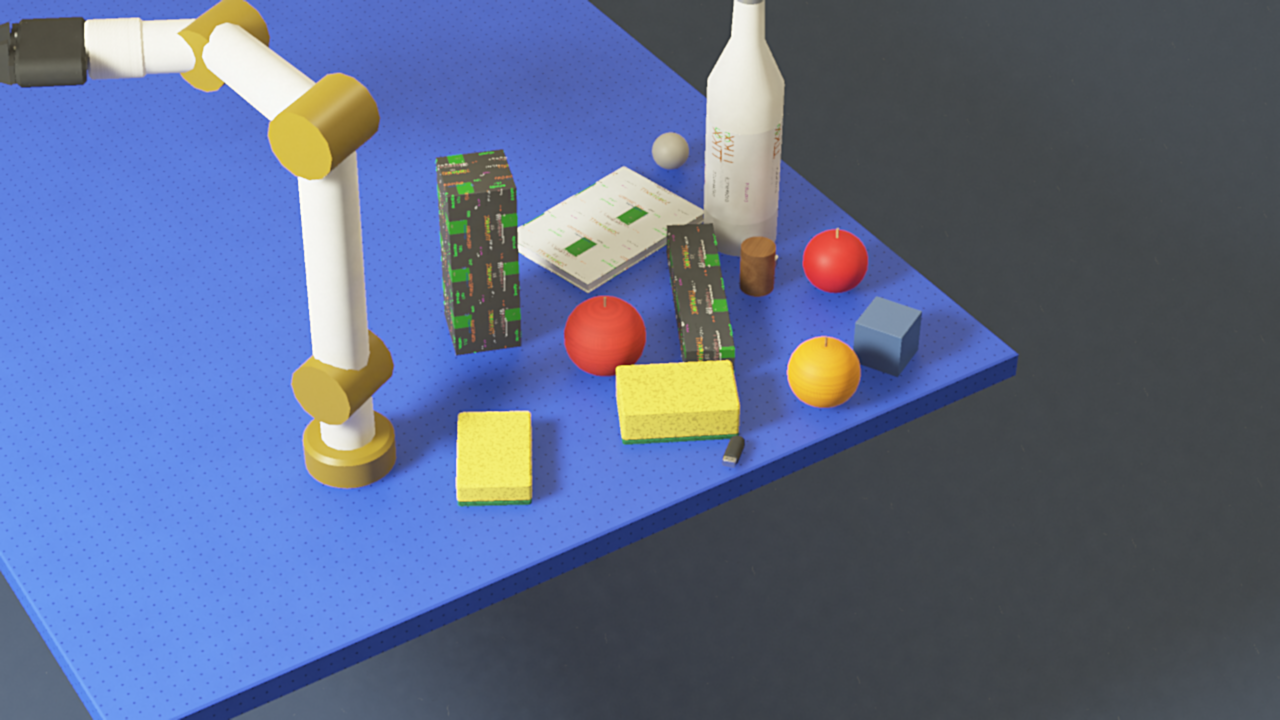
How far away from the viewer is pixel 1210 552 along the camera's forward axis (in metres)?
3.050

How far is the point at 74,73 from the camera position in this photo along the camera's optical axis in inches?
84.81

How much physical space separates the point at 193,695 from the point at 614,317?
550 mm

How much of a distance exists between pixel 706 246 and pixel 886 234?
1.225m

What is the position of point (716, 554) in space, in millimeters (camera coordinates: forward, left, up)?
(3040, -98, -249)

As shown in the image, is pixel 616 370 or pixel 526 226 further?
pixel 526 226

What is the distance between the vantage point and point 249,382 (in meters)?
2.285

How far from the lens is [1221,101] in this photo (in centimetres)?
388.0

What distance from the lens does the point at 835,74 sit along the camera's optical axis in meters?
3.935

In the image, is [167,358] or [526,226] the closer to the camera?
[167,358]

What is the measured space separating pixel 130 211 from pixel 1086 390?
1.420m

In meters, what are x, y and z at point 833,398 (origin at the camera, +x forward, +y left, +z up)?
(2.230, -0.182, -0.036)

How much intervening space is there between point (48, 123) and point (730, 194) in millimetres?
787

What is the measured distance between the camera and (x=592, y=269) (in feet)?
7.910

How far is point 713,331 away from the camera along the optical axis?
2.293 metres

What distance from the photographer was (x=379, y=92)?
8.815 ft

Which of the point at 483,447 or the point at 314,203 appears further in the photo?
the point at 483,447
